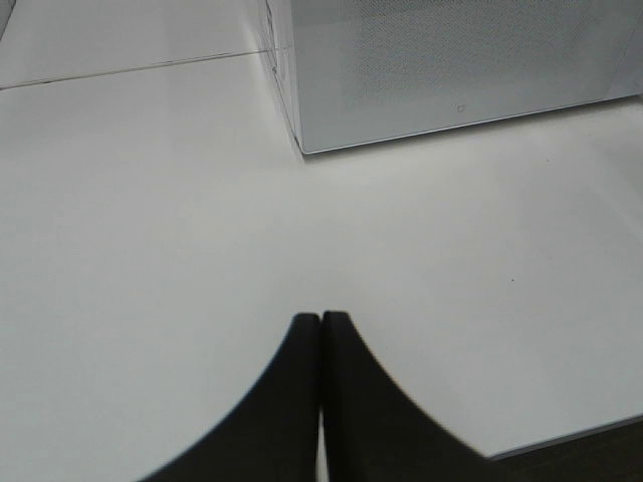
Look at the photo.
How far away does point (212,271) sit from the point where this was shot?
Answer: ~42.9 centimetres
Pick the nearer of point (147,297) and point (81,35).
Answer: Point (147,297)
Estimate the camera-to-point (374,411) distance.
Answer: ~7.6 centimetres
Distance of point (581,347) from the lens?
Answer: ~37.1 centimetres
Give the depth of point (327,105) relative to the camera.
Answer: ~46.3 centimetres
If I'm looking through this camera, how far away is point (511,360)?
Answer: ~36.6 centimetres
